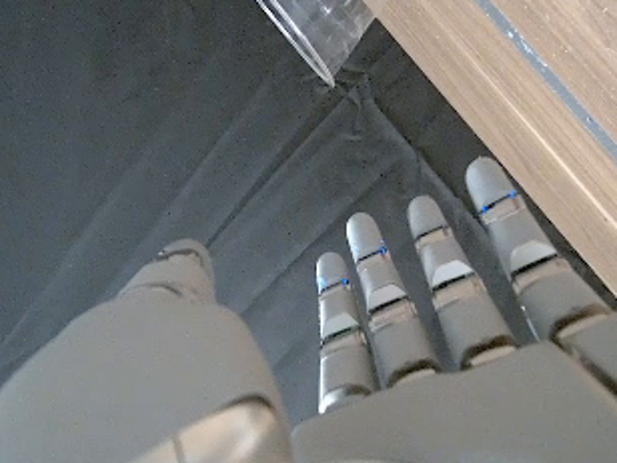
The z-distance from the camera to point (145, 31) is 71cm.
The z-distance from the camera to point (3, 93) is 78cm.
The z-distance from the camera to point (611, 113) is 28cm.
The z-distance from the camera to point (437, 55) is 49cm.
The z-distance from the camera to point (597, 189) is 37cm.
The z-distance from the camera to point (565, 169) is 40cm.
The distance between the lens and point (203, 129) is 68cm.
The segment joining point (611, 113) and point (3, 93) has a length of 87cm.
